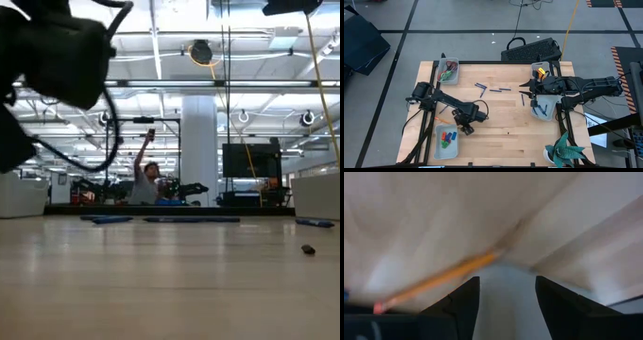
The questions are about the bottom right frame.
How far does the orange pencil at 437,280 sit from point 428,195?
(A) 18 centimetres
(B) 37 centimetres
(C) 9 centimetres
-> C
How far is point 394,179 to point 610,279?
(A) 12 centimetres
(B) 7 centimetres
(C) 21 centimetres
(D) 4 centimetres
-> C
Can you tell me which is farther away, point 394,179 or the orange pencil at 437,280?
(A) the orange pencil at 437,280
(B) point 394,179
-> A
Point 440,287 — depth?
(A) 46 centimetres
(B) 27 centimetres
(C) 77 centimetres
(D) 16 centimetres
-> D
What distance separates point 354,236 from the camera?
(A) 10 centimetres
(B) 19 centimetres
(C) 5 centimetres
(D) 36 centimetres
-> A
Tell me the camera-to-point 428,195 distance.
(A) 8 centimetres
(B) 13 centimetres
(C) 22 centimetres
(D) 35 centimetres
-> A
